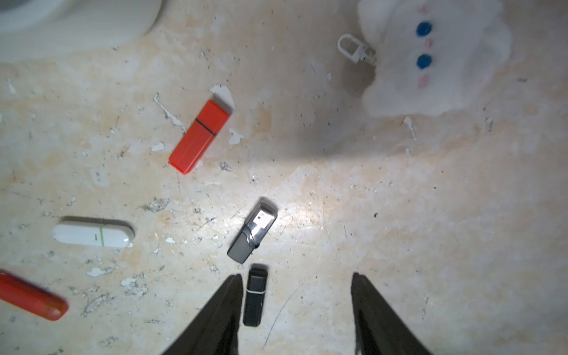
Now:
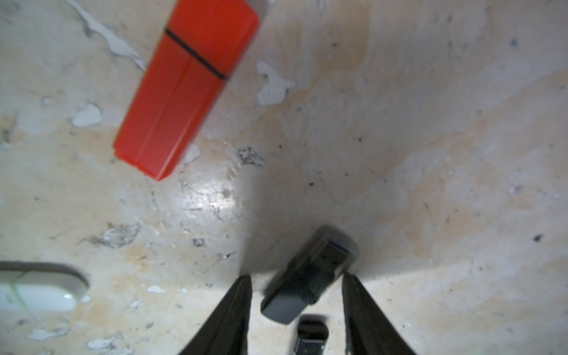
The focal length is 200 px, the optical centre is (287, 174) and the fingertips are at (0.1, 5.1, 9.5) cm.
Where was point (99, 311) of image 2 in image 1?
[135, 255]
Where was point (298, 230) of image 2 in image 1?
[248, 205]
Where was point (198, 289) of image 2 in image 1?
[193, 241]
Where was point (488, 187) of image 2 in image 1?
[339, 185]
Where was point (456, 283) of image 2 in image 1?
[340, 244]
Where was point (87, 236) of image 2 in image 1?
[142, 205]
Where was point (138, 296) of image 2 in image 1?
[159, 244]
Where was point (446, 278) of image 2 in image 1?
[333, 240]
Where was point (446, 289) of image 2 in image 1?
[335, 248]
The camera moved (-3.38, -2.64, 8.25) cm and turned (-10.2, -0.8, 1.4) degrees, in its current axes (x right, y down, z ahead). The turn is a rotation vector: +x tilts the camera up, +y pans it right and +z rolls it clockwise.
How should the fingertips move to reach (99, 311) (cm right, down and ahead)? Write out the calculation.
In image 1: (135, 255)
Lens distortion: small
Corrected for the turn = (135, 255) rotated by (10.2, 0.8, -1.4) degrees = (149, 219)
Shift in y = 219 − 311 = -92 px
Pixels from centre = 219 − 174 = 45 px
Depth = (focal length × move down − pixels from centre × move ahead) / shift = (200 × (-2.64) − 45 × 8.25) / (-92) = (-528 − 371.25) / (-92) = -899.25 / (-92) = 9.8 cm
Right of the camera ≈ -9.3 cm
Down from the camera ≈ 6.3 cm
Offset = (right, down, depth) − fingertips = (-9.3, 6.3, 9.8) − (0.1, 5.1, 9.5) = (-9.4, 1.2, 0.3) cm
Between the fingers? no
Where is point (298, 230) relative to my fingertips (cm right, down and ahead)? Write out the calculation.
In image 1: (248, 205)
Lens distortion: small
Corrected for the turn = (248, 205) rotated by (10.2, 0.8, -1.4) degrees = (252, 170)
Shift in y = 170 − 230 = -60 px
Pixels from centre = 170 − 174 = -4 px
Depth = (focal length × move down − pixels from centre × move ahead) / shift = (200 × (-2.64) − (-4) × 8.25) / (-60) = (-528 − (-33)) / (-60) = -495 / (-60) = 8.2 cm
Right of the camera ≈ 0.4 cm
Down from the camera ≈ 2.1 cm
Offset = (right, down, depth) − fingertips = (0.4, 2.1, 8.2) − (0.1, 5.1, 9.5) = (0.3, -3.0, -1.3) cm
Between the fingers? no
